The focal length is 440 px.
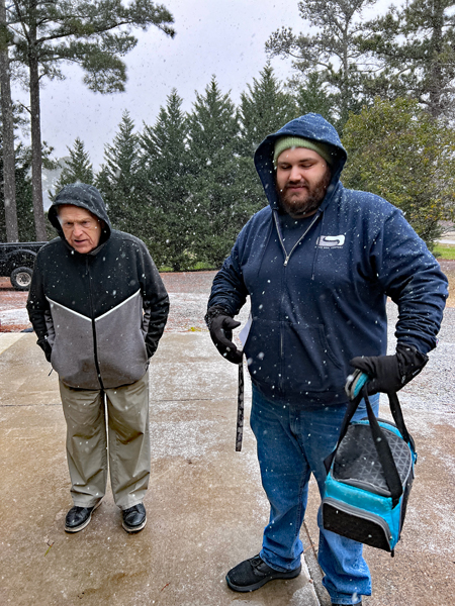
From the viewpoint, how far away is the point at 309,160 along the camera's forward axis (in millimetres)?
1671

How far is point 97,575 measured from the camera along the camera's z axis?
187 centimetres

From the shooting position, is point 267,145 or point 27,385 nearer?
point 267,145

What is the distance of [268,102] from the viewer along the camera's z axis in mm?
17422

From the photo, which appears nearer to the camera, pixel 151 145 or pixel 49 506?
pixel 49 506

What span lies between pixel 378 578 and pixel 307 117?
1938mm

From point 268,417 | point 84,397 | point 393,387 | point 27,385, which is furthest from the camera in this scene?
point 27,385

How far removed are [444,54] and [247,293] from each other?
1655cm

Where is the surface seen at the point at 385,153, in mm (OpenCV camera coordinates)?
(4461, -4233, 12375)

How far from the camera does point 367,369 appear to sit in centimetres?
138

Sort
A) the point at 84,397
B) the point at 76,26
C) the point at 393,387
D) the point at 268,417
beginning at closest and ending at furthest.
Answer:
the point at 393,387 < the point at 268,417 < the point at 84,397 < the point at 76,26

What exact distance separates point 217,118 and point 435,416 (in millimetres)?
16123

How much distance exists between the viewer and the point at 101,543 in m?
2.06

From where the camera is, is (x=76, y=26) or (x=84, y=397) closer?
(x=84, y=397)

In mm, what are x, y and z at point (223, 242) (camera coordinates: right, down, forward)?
(-134, -2281, 16641)

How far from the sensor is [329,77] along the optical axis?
19.4 m

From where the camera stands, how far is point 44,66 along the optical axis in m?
15.5

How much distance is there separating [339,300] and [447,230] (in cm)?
1973

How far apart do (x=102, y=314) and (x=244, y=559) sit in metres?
1.28

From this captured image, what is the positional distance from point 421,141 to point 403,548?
39.2 ft

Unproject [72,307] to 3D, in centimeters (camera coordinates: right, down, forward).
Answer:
(-73, 2, 206)

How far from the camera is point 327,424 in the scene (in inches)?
64.7

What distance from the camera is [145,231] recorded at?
16.9 m
